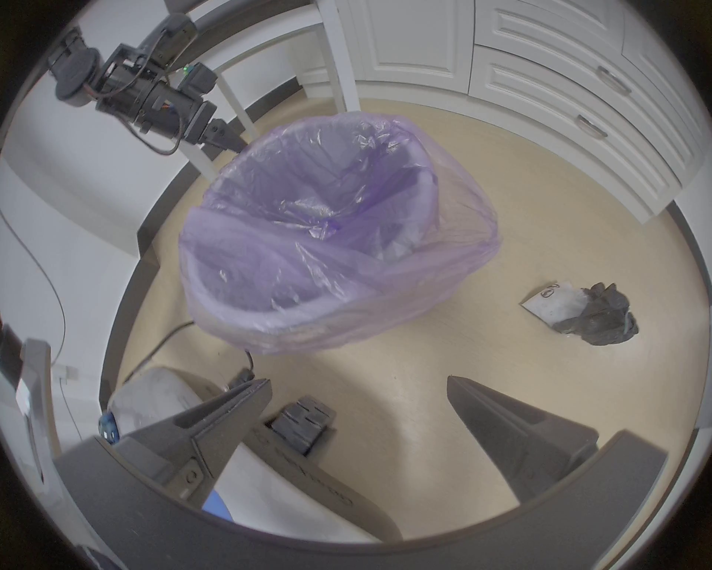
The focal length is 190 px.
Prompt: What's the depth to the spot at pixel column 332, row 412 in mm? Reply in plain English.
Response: Close to 244 mm.

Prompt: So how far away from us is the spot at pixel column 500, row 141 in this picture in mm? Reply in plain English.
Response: Roughly 416 mm from the viewpoint.

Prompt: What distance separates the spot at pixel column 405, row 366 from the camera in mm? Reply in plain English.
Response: 296 mm.

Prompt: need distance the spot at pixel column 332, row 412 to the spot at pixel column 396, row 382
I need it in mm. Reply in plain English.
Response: Looks like 112 mm.

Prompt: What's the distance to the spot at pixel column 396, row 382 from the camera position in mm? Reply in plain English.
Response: The depth is 291 mm.

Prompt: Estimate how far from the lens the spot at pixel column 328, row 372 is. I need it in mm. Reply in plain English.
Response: Maybe 316 mm.

